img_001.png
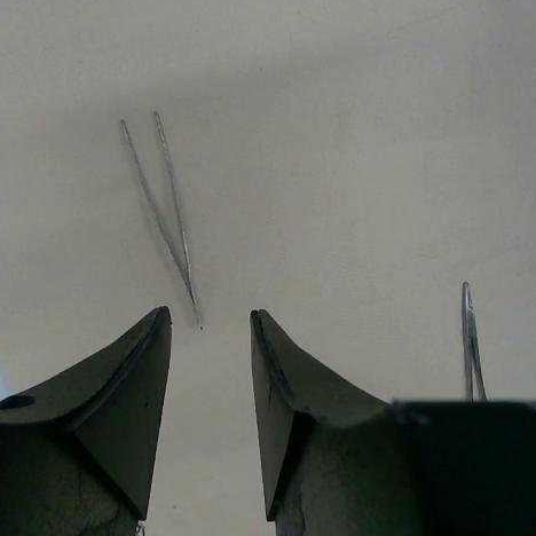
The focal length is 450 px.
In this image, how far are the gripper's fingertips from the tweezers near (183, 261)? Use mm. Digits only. 145
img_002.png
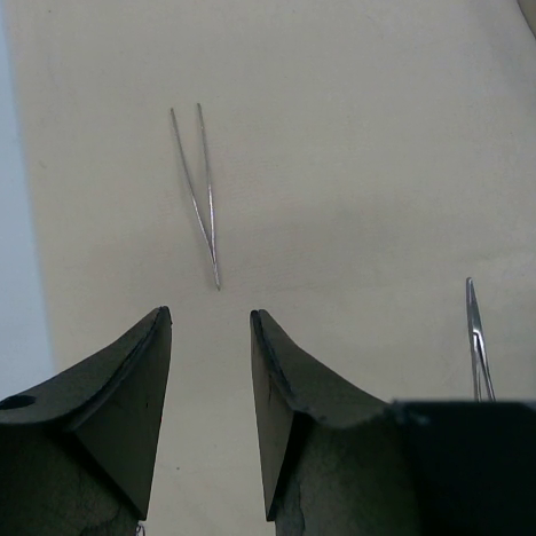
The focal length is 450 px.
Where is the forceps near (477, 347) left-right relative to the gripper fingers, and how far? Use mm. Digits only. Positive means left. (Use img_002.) -199
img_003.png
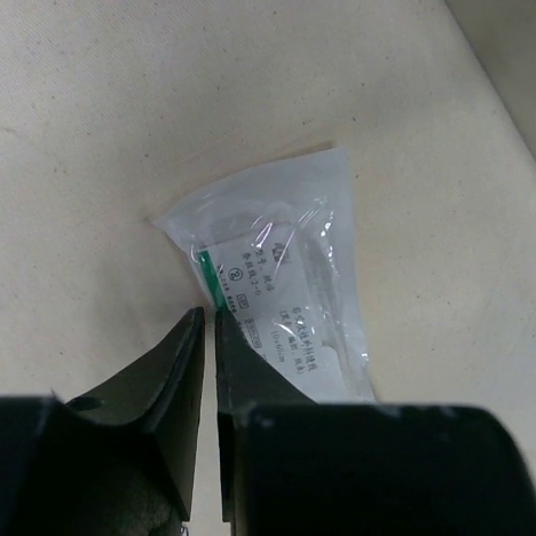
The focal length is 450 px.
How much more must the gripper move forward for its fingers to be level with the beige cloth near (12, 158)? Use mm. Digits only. 21
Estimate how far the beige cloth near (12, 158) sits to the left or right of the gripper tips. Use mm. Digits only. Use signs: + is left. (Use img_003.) 56
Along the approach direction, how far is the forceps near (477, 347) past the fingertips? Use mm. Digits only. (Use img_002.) 93
